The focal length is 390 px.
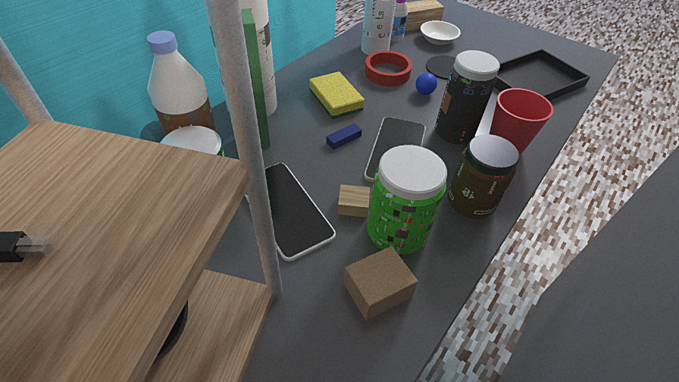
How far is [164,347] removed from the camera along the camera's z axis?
394mm

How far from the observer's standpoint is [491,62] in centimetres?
56.7

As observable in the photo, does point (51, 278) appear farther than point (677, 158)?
No

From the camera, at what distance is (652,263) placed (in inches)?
25.18

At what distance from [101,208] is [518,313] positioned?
4.835 feet

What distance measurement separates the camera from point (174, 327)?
0.409m

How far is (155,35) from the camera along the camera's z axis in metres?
0.446

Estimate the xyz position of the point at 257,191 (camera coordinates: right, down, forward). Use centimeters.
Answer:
(-6.6, 0.0, 31.4)

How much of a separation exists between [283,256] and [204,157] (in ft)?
0.715

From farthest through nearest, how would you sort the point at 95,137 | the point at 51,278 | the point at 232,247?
1. the point at 232,247
2. the point at 95,137
3. the point at 51,278

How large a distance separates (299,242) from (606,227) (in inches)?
39.32

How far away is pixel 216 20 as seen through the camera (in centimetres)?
21.0

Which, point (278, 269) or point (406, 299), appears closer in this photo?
point (278, 269)

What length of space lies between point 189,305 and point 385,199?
9.70 inches

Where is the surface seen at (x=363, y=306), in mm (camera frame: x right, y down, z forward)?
(27, 128, 435)

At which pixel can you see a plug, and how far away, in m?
(23, 246), 0.234 m

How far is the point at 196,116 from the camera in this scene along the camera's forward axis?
49.9 centimetres

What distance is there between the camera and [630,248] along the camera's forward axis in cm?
79.1

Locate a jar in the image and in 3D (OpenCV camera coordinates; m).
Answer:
(466, 95), at (0.187, -0.140, 0.577)
